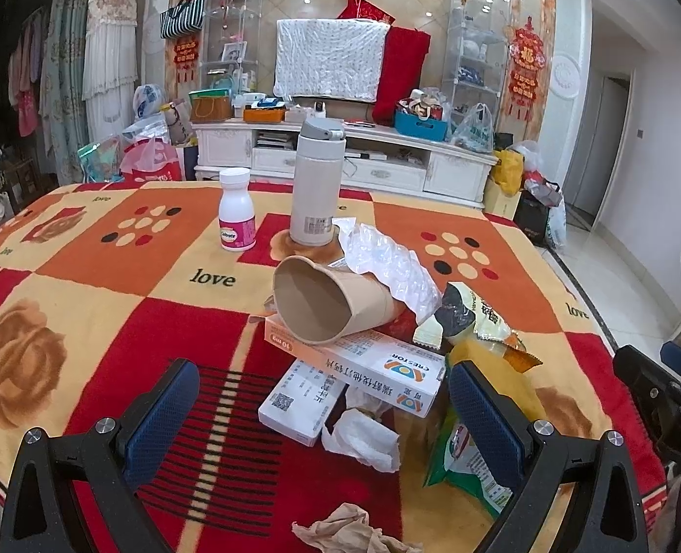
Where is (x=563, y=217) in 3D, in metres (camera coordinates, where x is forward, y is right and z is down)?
(1.684, 1.594, -0.421)

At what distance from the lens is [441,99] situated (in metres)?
1.549

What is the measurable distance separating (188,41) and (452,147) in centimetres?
202.6

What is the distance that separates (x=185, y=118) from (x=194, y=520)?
2.290 m

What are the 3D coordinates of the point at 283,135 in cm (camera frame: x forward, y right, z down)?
(174.2, -35.0, -89.8)

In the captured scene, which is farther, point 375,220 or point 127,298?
point 375,220

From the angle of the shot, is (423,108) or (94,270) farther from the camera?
(423,108)

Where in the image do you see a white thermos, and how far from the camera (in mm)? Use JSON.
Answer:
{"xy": [312, 182], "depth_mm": 373}

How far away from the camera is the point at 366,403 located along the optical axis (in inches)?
7.73

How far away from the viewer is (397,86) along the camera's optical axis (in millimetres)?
1665

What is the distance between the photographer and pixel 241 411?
0.208 metres

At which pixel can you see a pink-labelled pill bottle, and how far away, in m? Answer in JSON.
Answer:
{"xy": [236, 215], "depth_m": 0.365}

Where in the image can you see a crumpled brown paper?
(368,548)

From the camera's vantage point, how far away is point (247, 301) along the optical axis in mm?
312

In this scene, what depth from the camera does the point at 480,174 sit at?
1.656m

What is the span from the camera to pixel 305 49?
160.2 centimetres

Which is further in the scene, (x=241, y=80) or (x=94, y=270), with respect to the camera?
(x=241, y=80)

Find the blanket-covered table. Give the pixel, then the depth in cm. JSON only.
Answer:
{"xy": [85, 304], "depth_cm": 26.1}

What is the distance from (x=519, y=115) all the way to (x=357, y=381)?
89.13 inches

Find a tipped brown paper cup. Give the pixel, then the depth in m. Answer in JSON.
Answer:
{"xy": [328, 304], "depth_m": 0.226}

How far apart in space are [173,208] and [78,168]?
2.060m

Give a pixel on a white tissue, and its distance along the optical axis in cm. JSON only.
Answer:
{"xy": [363, 438], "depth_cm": 17.1}

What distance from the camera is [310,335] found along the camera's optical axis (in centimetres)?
20.6
